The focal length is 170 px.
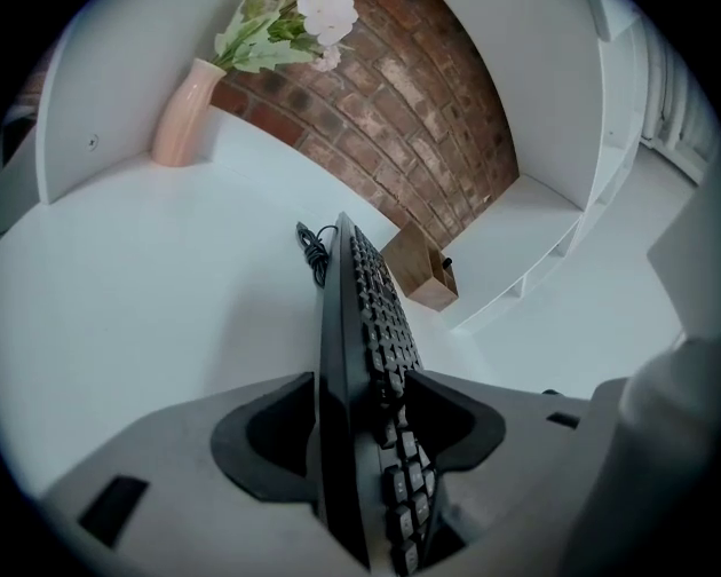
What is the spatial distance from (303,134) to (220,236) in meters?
0.295

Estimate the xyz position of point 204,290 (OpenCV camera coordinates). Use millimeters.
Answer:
(-116, 1, 103)

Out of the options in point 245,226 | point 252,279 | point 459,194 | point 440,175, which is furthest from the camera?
point 459,194

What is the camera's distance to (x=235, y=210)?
0.175m

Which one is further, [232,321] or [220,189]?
[220,189]

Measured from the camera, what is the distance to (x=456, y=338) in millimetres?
454

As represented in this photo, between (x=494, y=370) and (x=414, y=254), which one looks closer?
(x=414, y=254)

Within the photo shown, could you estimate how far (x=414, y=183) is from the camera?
1.400ft

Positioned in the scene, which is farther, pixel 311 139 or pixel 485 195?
pixel 485 195

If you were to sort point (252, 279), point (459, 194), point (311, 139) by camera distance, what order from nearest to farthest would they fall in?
point (252, 279) → point (311, 139) → point (459, 194)

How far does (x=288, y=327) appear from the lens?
14.0 cm

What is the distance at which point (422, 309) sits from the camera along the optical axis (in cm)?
40.0

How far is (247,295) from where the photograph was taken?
12.9 cm

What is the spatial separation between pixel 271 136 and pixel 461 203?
0.584 metres

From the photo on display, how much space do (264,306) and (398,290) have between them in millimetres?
283

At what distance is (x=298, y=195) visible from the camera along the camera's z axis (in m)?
0.297

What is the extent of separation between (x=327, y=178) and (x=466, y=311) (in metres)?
0.474

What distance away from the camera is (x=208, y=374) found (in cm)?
7.6

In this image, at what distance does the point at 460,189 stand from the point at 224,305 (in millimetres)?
653

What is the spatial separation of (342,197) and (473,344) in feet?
2.173

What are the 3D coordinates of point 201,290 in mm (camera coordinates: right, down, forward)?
(-117, 1, 102)

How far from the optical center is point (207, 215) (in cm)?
14.0

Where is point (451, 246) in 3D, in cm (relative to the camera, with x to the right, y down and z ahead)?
(29.8, -13.8, 52.2)
